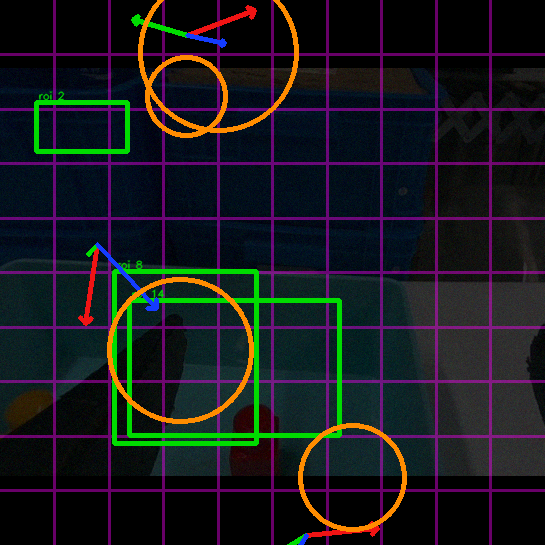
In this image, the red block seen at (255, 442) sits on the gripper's left.
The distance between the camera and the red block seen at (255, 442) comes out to 25.1 cm.
